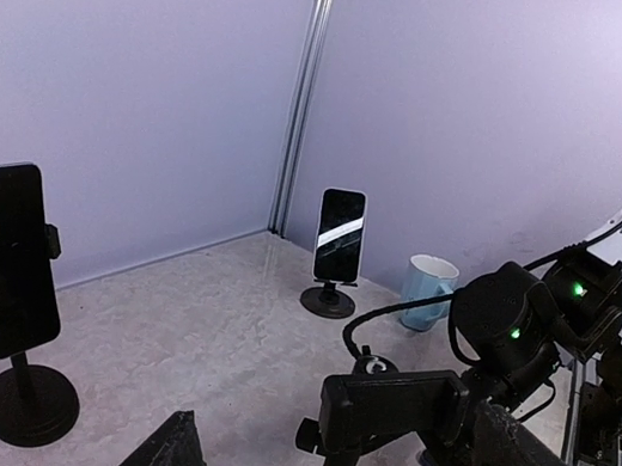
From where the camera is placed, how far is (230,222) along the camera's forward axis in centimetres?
89.6

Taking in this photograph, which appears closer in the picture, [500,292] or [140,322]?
[500,292]

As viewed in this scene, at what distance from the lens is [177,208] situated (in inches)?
29.94

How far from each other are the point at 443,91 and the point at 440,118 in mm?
54

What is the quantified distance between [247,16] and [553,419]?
84.8 centimetres

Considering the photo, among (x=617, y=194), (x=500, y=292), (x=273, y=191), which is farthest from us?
(x=273, y=191)

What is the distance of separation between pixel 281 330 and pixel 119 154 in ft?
1.221

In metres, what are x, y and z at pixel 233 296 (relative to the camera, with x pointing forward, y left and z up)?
(0.674, 0.125, -0.104)

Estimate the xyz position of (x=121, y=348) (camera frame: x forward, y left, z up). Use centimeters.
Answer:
(49.5, 24.5, -14.9)

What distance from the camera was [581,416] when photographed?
1.626 ft

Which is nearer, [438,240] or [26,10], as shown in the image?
[26,10]

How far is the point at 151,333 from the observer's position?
537 mm

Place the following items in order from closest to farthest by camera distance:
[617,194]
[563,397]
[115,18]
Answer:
1. [115,18]
2. [563,397]
3. [617,194]

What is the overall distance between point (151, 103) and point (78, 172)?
0.532ft

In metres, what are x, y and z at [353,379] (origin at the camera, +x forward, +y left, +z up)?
(0.195, -0.020, -0.071)

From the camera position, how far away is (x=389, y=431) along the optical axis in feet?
0.661

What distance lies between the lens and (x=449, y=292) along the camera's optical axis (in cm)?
62.7

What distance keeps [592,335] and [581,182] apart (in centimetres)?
46.7

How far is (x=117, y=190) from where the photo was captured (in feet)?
2.091

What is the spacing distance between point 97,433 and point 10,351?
14.7 centimetres

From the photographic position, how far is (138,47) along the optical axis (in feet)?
1.849

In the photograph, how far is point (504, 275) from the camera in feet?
0.951

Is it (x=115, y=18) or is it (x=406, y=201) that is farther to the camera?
(x=406, y=201)
